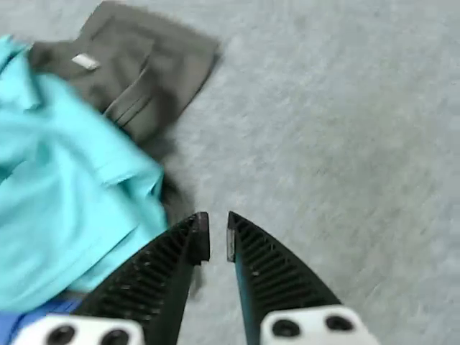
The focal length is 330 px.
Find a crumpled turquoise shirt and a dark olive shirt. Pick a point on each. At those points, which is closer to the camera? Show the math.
Crumpled turquoise shirt: at (65, 195), depth ≈ 25.9 cm
Dark olive shirt: at (137, 65), depth ≈ 30.2 cm
Compare the depths: 25.9 < 30.2
Closer: crumpled turquoise shirt
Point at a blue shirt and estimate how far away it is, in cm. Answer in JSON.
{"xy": [29, 316], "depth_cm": 25.0}
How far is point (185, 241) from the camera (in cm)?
11.3
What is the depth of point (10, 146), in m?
0.256
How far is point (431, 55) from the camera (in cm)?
31.5
